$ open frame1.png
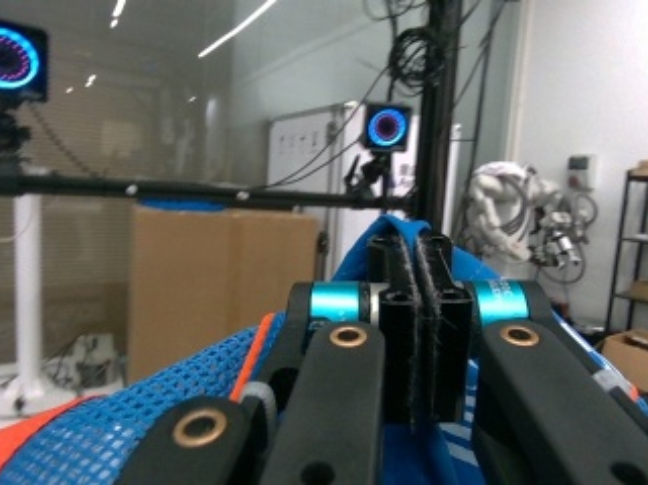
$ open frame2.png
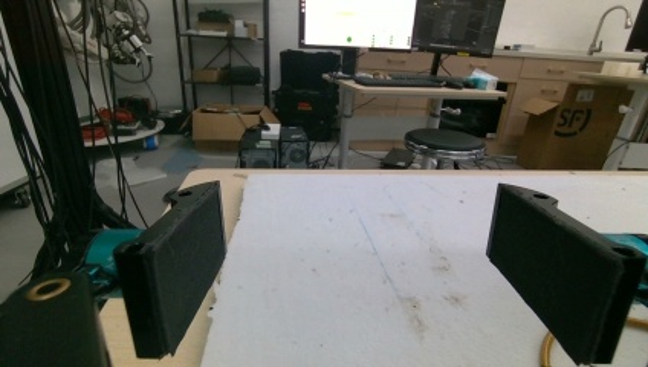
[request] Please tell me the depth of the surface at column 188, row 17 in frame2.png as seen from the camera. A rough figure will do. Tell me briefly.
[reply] Roughly 3.0 meters.
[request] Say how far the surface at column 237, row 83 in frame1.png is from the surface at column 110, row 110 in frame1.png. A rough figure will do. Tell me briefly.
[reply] I get 0.7 meters.
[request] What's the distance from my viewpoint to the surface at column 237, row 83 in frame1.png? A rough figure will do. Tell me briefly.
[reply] The camera is 2.6 meters from the surface at column 237, row 83 in frame1.png.
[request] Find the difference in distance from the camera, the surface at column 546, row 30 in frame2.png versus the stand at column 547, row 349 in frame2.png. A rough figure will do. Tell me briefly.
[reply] Close to 3.0 meters.
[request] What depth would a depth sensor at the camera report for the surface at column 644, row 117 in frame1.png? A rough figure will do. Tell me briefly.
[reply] Somewhere near 2.9 meters.
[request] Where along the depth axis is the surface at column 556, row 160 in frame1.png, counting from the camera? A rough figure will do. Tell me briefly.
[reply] It's 3.5 meters away.
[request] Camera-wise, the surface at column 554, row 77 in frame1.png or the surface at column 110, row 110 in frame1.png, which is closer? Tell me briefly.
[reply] Should be the surface at column 110, row 110 in frame1.png.
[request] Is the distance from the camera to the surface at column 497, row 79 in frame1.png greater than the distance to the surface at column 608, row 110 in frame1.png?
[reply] yes
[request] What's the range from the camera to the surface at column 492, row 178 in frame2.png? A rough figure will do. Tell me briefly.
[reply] Approximately 0.5 meters.
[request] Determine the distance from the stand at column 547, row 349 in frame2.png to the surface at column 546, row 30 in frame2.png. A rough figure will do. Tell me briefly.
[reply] Around 4.0 meters.
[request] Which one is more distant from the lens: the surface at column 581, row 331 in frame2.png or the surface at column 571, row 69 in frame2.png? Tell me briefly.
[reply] Farther: the surface at column 571, row 69 in frame2.png
